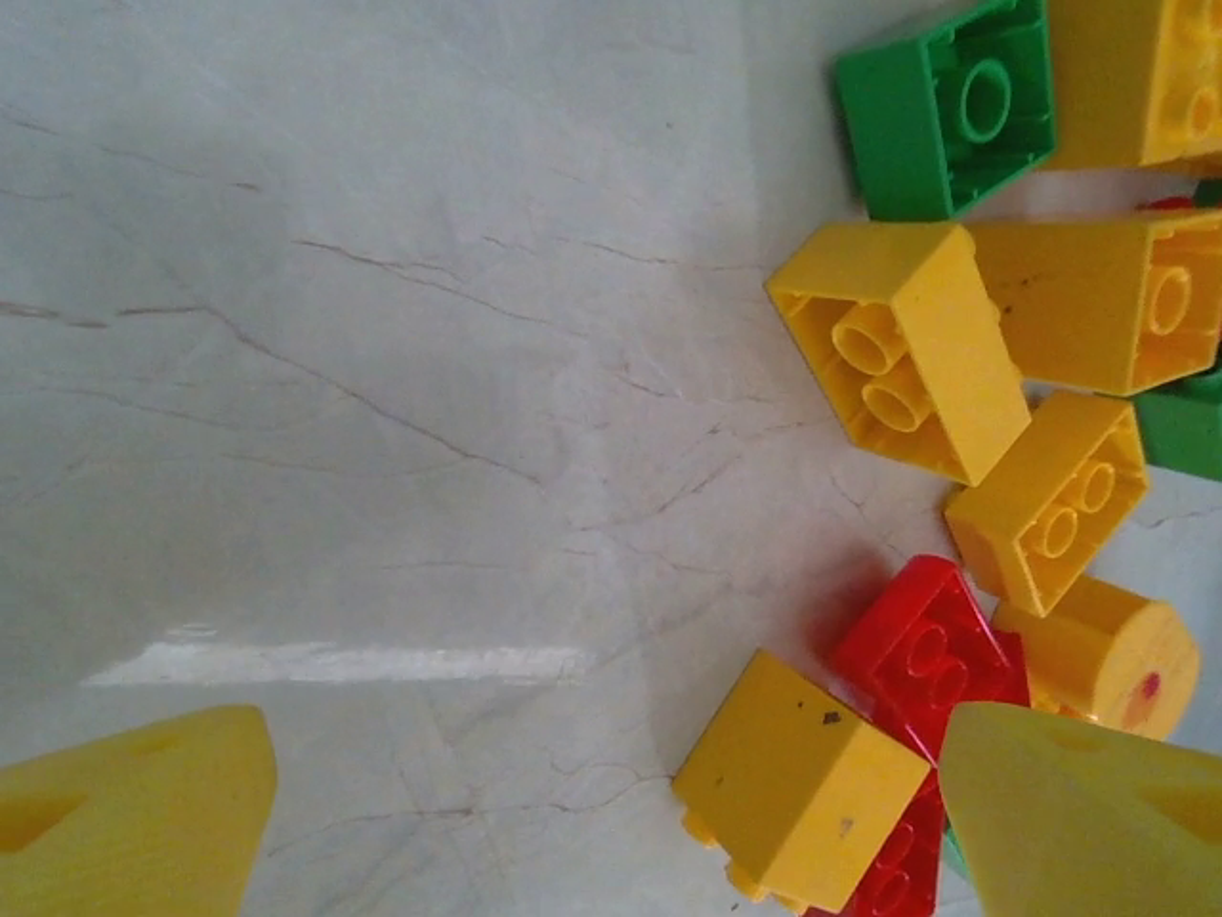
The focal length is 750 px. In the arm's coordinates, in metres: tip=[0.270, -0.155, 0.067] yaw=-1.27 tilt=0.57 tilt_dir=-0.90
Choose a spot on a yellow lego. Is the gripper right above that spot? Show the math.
Yellow lego: pixel (888, 314)
Where the gripper would land: (464, 600)
Gap right in the image ≈ 0.071 m
Gap up in the image ≈ 0.048 m
Image right, in the arm's axes = (cos(yaw), sin(yaw)) = (cos(-1.27), sin(-1.27)) = (0.296, -0.955)
Image up, in the arm's axes = (-sin(yaw), cos(yaw)) = (0.955, 0.296)
Move = gap right × image right + gap up × image up = 0.071 × (0.296, -0.955) + 0.048 × (0.955, 0.296) = (0.067, -0.054) m
Goal = tip + move = (0.270, -0.155) + (0.067, -0.054) = (0.337, -0.209) m
Distance to move = √(0.067² + (-0.054)²) = 0.086 m
Lined up (within 0.02 m)? 0.086 ≥ 0.02, so no
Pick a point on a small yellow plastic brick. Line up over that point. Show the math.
Small yellow plastic brick: pixel (791, 782)
Where the gripper would land: (464, 600)
Gap right in the image ≈ 0.057 m
Gap up in the image ≈ -0.045 m
Image right, in the arm's axes = (cos(yaw), sin(yaw)) = (cos(-1.27), sin(-1.27)) = (0.296, -0.955)
Image up, in the arm's axes = (-sin(yaw), cos(yaw)) = (0.955, 0.296)
Move = gap right × image right + gap up × image up = 0.057 × (0.296, -0.955) + (-0.045) × (0.955, 0.296) = (-0.026, -0.068) m
Goal = tip + move = (0.270, -0.155) + (-0.026, -0.068) = (0.244, -0.223) m
Distance to move = √((-0.026)² + (-0.068)²) = 0.073 m
Already lined up (within 0.02 m)? 0.073 ≥ 0.02, so no
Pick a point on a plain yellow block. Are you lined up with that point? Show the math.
Plain yellow block: pixel (1110, 304)
Where the gripper would land: (464, 600)
Gap right in the image ≈ 0.114 m
Gap up in the image ≈ 0.050 m
Image right, in the arm's axes = (cos(yaw), sin(yaw)) = (cos(-1.27), sin(-1.27)) = (0.296, -0.955)
Image up, in the arm's axes = (-sin(yaw), cos(yaw)) = (0.955, 0.296)
Move = gap right × image right + gap up × image up = 0.114 × (0.296, -0.955) + 0.050 × (0.955, 0.296) = (0.081, -0.094) m
Goal = tip + move = (0.270, -0.155) + (0.081, -0.094) = (0.351, -0.249) m
Distance to move = √(0.081² + (-0.094)²) = 0.124 m
Lined up (within 0.02 m)? 0.124 ≥ 0.02, so no
